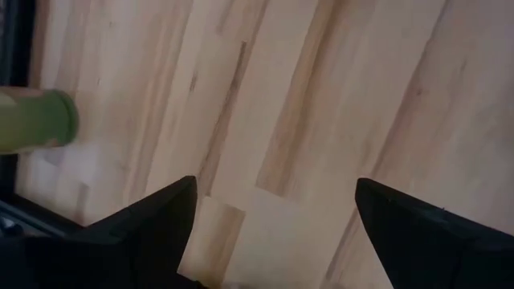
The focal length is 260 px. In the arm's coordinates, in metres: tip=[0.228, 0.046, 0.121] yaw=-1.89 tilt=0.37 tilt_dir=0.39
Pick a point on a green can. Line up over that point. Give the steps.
Green can: at (36, 120)
Going straight down, the gripper lands at: (306, 157)
Offset right in the picture ≈ -0.259 m
Offset up in the picture ≈ 0.035 m
Picture right, in the arm's axes = (cos(yaw), sin(yaw)) = (cos(-1.89), sin(-1.89)) = (-0.314, -0.949)
Picture up, in the arm's axes = (-sin(yaw), cos(yaw)) = (0.949, -0.314)
Move = offset right * picture right + offset up * picture up = -0.259 * (-0.314, -0.949) + 0.035 * (0.949, -0.314) = (0.115, 0.235) m
New position = tip + move = (0.228, 0.046) + (0.115, 0.235) = (0.343, 0.281) m
Length of the move = sqrt(0.115^2 + 0.235^2) = 0.262 m
Already lined up (within 0.02 m)? 0.262 >= 0.02, so no
